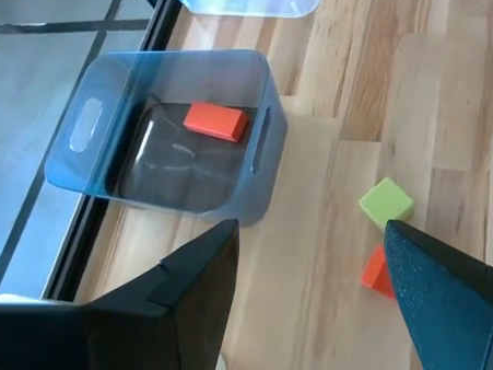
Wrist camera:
<question>Suppose the image is a map with north at the bottom. Is the green cube near (384, 199) north of the red block near (218, 120)?</question>
<answer>yes</answer>
<question>Which has less clearance from the photo's top edge, the red block near (218, 120) or the green cube near (384, 199)?</question>
<answer>the red block</answer>
<question>Suppose I mirror this picture across its horizontal axis. Would the green cube near (384, 199) then appear on the right or left?</question>
<answer>right</answer>
